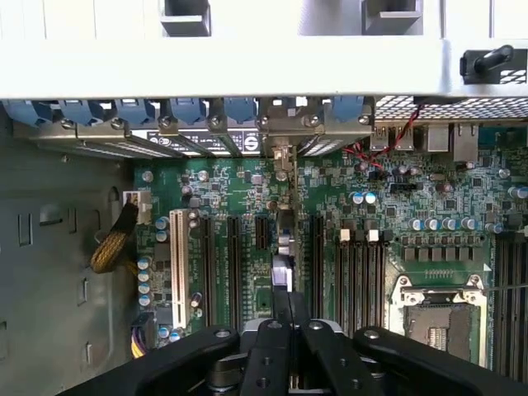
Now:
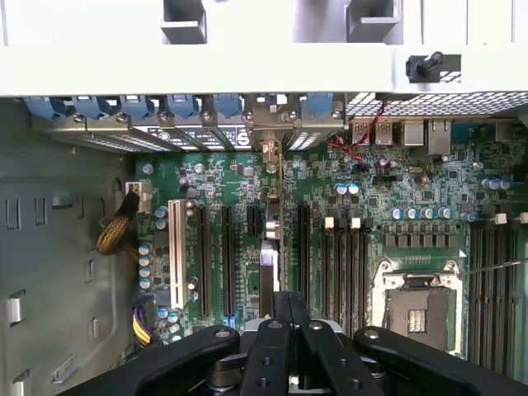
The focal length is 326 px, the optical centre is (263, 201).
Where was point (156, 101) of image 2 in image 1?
[157, 105]
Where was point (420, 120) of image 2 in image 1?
[445, 123]
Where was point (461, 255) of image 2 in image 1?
[486, 269]
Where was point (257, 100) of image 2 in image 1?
[273, 103]
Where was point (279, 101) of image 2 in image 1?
[298, 105]
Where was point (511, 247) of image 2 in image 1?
out of view
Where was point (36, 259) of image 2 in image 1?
[20, 285]
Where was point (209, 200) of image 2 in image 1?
[213, 210]
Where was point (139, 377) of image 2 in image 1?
on the gripper
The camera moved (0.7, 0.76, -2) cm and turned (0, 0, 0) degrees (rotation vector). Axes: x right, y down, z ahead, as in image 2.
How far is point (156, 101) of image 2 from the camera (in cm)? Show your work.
Same point in image 1: (157, 105)
Lens distortion: small
Without the rotation = (157, 105) rotated by (0, 0, 0) degrees = (157, 105)
Shift in y = 105 - 101 = 4 px, too small to triangulate
Depth by eye ≈ 15.0 cm
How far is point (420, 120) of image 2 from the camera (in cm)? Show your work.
Same point in image 1: (445, 123)
Lens distortion: small
Without the rotation = (445, 123) rotated by (0, 0, 0) degrees = (445, 123)
Shift in x = 445 - 420 = 25 px
Pixels from centre = 445 - 263 = 182 px
Depth = (focal length × move right - pixels from centre × move ahead) / shift = (326 × 0.7 - 182 × (-2)) / 25 = (228.2 - (-364)) / 25 = 592.2 / 25 = 23.7 cm
